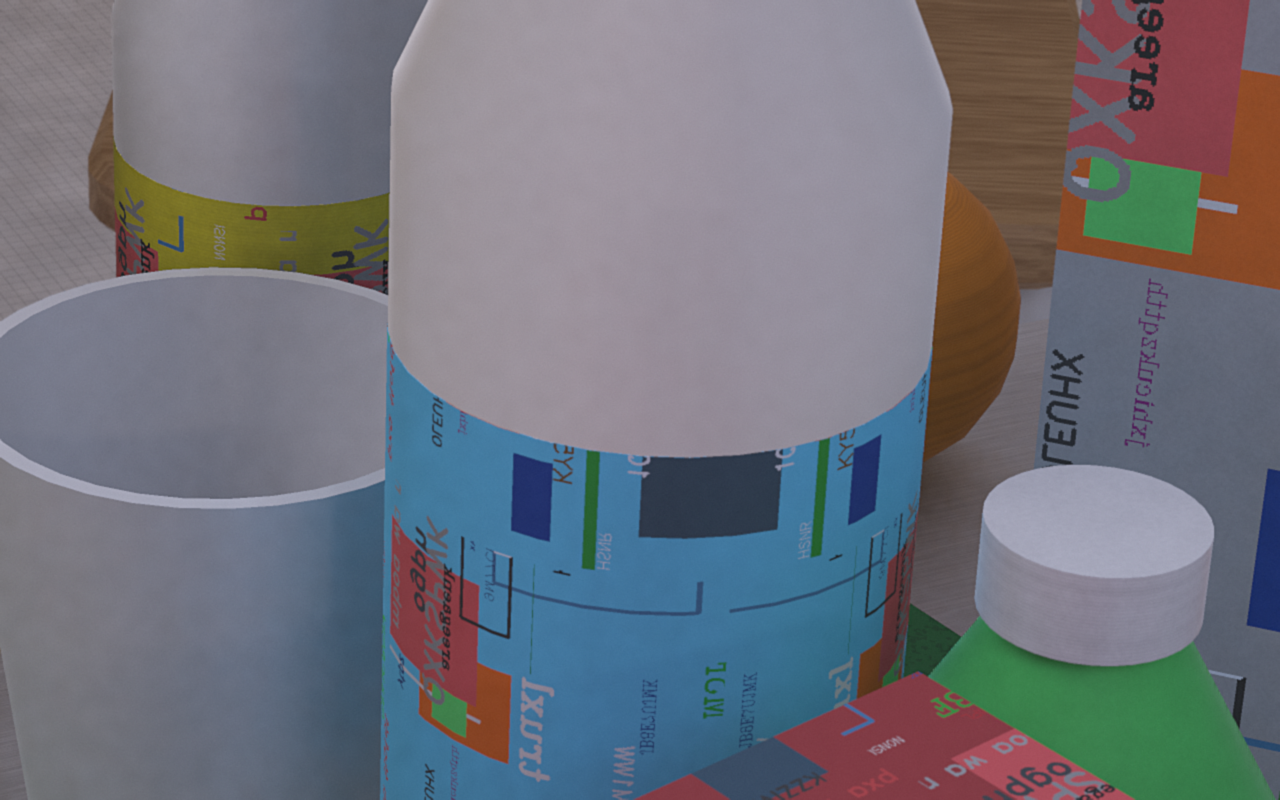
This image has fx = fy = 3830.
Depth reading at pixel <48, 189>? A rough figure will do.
2.68 metres
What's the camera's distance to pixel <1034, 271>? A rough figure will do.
1.60 metres
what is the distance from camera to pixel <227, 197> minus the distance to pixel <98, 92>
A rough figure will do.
-2.19 metres
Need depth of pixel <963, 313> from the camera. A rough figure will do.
0.78 metres
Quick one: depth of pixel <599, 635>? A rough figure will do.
0.52 metres
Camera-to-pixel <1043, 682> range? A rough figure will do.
0.49 metres
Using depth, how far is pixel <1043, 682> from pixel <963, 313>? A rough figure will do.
0.29 metres
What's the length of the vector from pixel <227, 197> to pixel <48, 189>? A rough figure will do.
2.06 metres
